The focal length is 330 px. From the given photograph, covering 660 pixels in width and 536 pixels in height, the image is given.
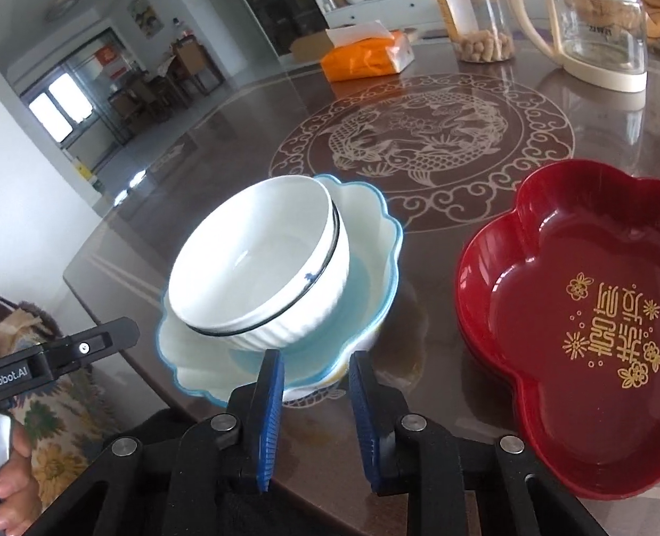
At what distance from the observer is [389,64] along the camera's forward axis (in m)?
0.454

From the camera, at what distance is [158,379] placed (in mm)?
253

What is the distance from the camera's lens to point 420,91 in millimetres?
398

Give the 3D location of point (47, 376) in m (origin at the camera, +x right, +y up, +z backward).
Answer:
(-0.131, -0.051, -0.105)

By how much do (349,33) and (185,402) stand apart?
58.2cm

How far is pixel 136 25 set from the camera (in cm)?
349.7

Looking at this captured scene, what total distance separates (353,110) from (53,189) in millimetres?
2161

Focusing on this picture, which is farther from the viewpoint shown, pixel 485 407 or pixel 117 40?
pixel 117 40

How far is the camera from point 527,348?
5.64 inches

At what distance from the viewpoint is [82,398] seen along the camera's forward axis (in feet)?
2.106

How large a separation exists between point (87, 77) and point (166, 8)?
1806mm

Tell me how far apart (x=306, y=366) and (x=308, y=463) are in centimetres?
6.8

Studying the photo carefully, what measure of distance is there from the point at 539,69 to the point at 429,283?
0.406 metres

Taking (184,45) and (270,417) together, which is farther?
(184,45)

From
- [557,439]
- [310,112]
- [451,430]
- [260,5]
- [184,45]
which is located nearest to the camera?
[557,439]

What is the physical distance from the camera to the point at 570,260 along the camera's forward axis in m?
0.156

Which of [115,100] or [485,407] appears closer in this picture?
[485,407]

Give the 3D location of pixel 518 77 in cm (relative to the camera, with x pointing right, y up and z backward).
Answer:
(26.3, 26.0, -34.1)

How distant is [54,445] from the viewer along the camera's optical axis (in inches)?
14.43

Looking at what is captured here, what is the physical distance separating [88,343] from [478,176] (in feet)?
1.026

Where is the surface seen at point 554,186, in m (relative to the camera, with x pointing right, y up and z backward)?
(0.139, 0.051, -0.164)

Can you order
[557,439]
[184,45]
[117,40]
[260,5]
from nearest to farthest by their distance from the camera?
1. [557,439]
2. [260,5]
3. [184,45]
4. [117,40]

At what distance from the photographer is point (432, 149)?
0.304m
